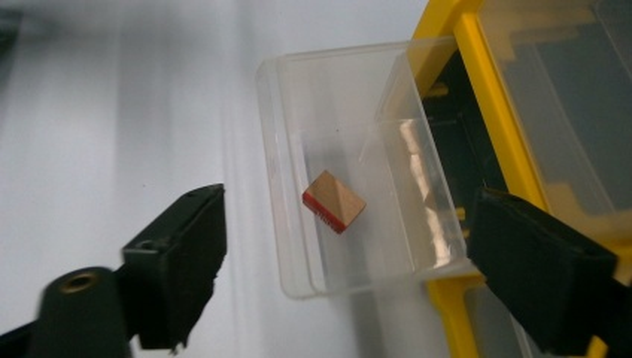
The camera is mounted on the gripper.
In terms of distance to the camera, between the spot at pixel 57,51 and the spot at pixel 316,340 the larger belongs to the spot at pixel 57,51.
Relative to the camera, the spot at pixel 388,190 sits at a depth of 9.9 in.
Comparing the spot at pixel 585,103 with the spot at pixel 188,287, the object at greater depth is the spot at pixel 585,103.
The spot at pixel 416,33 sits 7.5 in from the camera.
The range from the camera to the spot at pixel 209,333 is 8.3 in.
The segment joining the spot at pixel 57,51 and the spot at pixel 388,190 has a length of 12.0 in.
